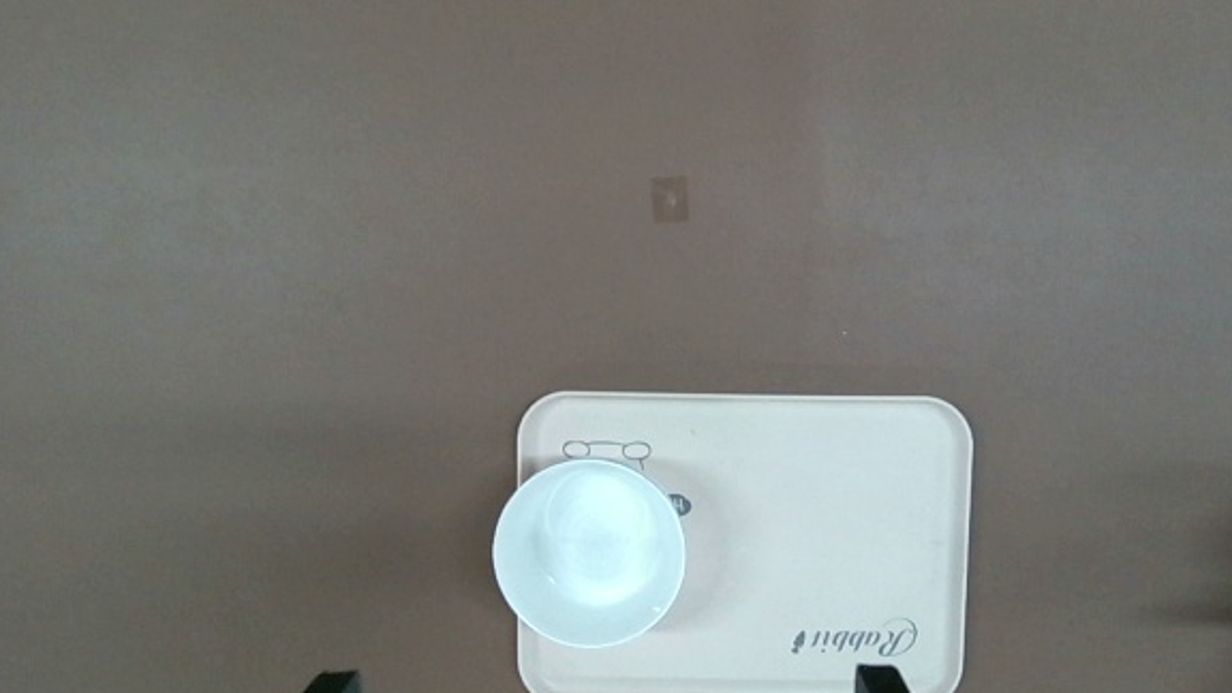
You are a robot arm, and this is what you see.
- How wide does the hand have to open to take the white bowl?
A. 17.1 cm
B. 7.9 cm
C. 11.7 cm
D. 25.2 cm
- C
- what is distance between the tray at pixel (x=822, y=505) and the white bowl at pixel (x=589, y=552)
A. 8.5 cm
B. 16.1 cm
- B
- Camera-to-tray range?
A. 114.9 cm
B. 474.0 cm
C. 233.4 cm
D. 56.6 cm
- D
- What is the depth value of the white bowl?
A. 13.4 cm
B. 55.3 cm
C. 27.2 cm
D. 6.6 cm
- B
